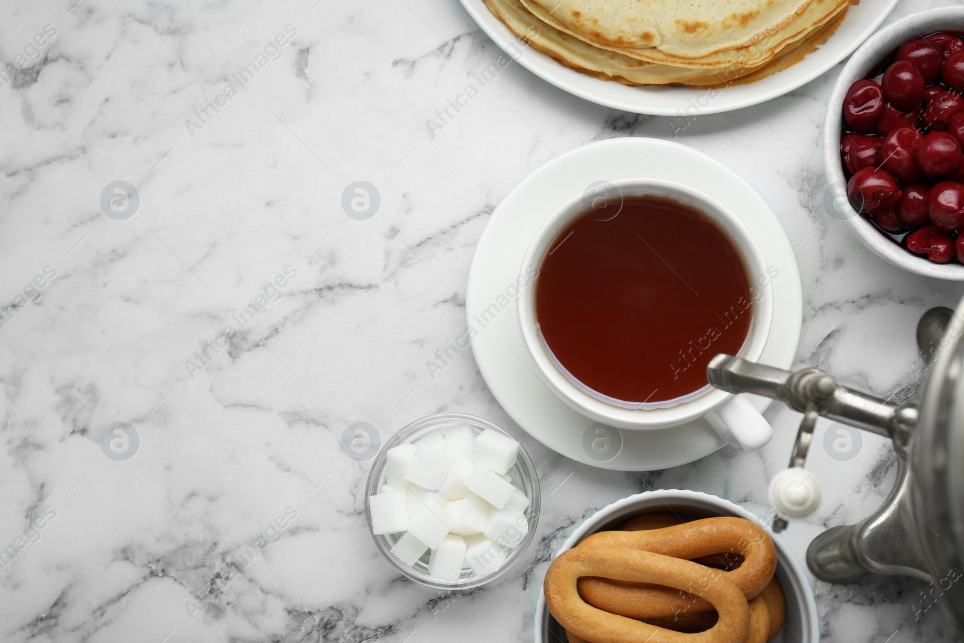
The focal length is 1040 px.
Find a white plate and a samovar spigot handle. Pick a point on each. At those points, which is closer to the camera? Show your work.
White plate: at (506, 268), depth: about 47.1 cm
Samovar spigot handle: at (813, 406), depth: about 33.1 cm
Compare the depths: 33.1 < 47.1
Closer: samovar spigot handle
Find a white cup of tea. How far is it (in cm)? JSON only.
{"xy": [696, 400], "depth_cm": 43.0}
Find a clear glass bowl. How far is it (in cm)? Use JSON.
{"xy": [519, 480], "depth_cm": 49.2}
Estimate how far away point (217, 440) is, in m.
0.510
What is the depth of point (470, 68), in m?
0.501
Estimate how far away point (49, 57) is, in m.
0.511
